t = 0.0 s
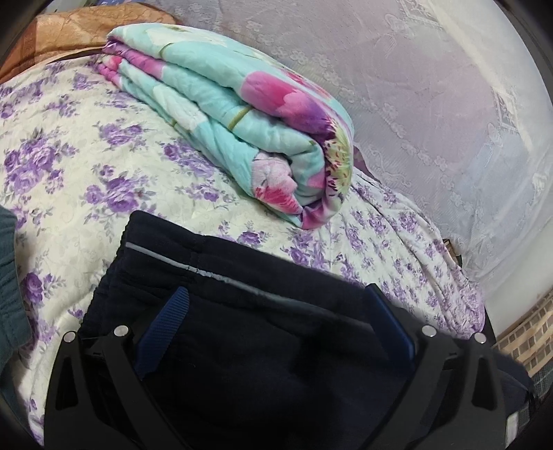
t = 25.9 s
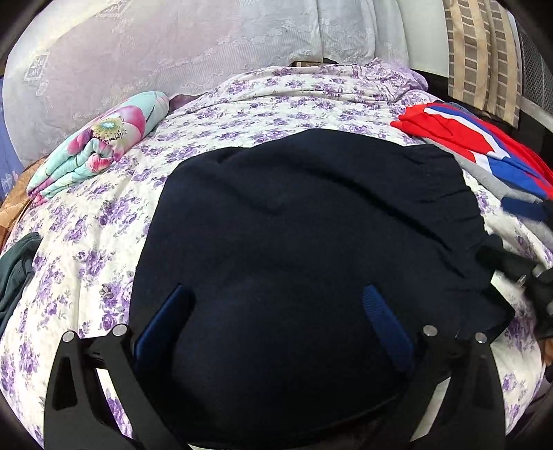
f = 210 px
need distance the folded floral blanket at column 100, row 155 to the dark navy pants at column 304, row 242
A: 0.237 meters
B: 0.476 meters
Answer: B
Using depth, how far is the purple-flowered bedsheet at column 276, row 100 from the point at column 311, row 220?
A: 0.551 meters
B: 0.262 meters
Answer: A
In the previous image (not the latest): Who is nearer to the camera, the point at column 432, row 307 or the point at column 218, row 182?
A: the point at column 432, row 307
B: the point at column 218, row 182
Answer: B
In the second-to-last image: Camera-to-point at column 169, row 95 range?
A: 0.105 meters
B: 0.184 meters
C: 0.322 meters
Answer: B
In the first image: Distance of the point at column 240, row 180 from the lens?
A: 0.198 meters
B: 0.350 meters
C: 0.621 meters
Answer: A
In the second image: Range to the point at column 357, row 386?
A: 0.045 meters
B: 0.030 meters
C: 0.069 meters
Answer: C
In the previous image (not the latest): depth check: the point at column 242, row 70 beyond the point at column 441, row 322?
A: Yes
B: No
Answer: B
